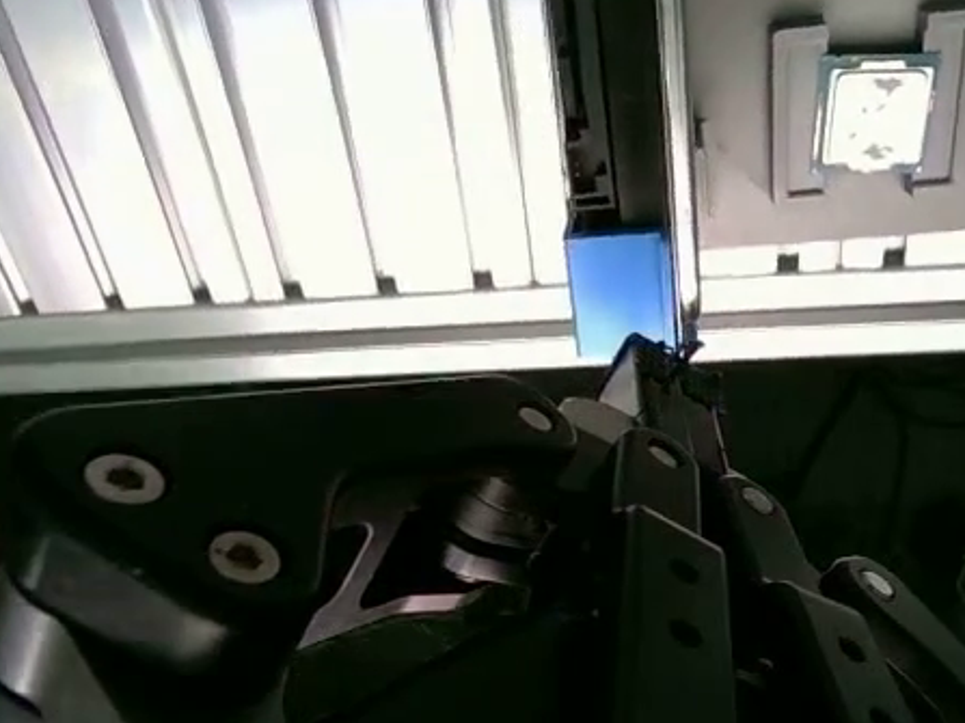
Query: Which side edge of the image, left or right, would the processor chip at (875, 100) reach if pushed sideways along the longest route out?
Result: Left.
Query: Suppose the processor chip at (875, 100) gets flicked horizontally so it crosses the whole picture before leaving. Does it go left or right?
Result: Left.
